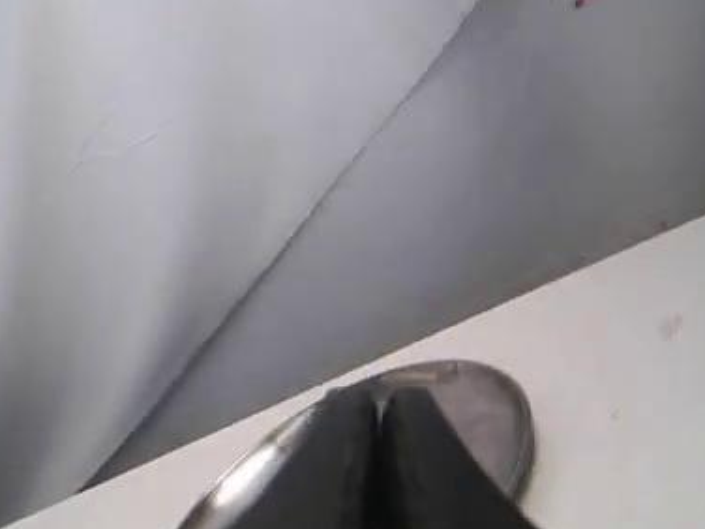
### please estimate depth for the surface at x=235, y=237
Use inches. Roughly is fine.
39 inches.

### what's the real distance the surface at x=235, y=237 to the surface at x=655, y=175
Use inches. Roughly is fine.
18 inches.

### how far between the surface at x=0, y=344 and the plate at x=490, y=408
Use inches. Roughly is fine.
27 inches.

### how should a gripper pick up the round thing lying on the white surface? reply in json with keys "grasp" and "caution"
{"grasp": "pinch it by the raised rim", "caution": "keep it level and grip firmly, since the smooth surface could slip"}

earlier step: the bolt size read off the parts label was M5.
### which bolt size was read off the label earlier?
the bolt size read off the label was M5.

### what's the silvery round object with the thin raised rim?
a metal plate or tray

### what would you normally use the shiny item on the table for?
holding or serving food

